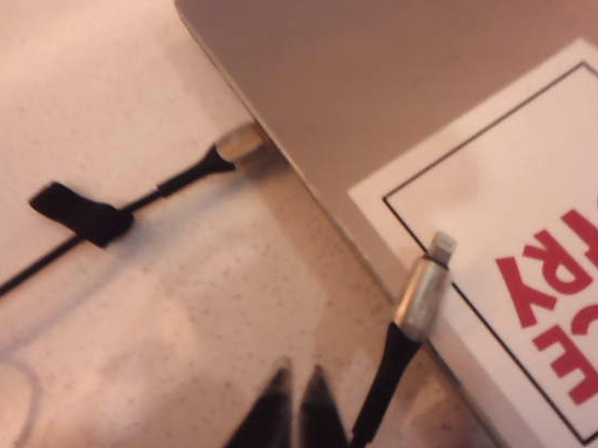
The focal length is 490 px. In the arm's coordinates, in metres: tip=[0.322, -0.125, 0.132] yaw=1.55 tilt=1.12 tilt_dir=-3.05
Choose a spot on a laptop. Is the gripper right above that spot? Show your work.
Laptop: pixel (356, 37)
Going straight down, the gripper lands at: (351, 427)
Offset right in the image ~ 0.007 m
Offset up in the image ~ 0.122 m
Image right, in the arm's axes = (cos(yaw), sin(yaw)) = (cos(1.55), sin(1.55)) = (0.021, 1.000)
Image up, in the arm's axes = (-sin(yaw), cos(yaw)) = (-1.000, 0.021)
Move = offset right * image right + offset up * image up = 0.007 * (0.021, 1.000) + 0.122 * (-1.000, 0.021) = (-0.122, 0.010) m
Goal = tip + move = (0.322, -0.125) + (-0.122, 0.010) = (0.200, -0.115) m
Length of the move = sqrt((-0.122)**2 + 0.010**2) = 0.122 m
Lined up (within 0.02 m)? 0.122 >= 0.02, so no
